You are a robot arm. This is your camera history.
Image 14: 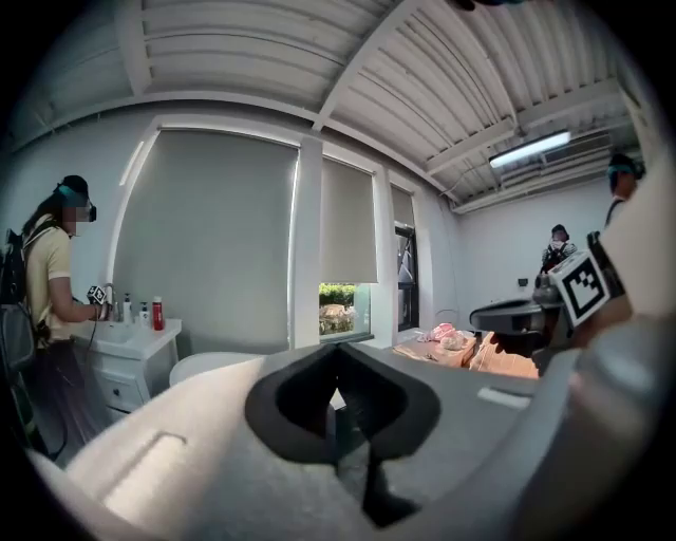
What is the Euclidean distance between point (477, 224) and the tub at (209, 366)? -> 13.9 feet
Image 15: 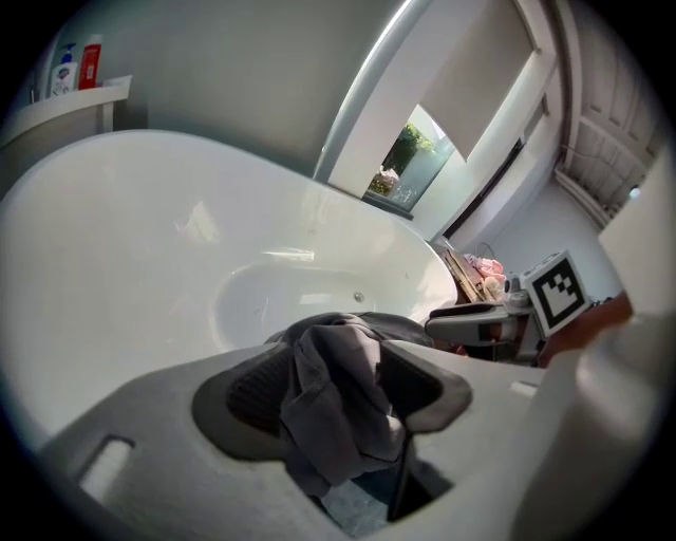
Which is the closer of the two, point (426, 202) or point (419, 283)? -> point (419, 283)
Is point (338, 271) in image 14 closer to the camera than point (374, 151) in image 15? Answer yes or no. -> no
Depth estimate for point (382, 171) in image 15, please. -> 3.5 feet
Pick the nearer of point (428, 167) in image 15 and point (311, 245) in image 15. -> point (311, 245) in image 15
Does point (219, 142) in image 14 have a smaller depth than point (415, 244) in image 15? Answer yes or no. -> no
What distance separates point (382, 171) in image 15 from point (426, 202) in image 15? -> 1.6 feet
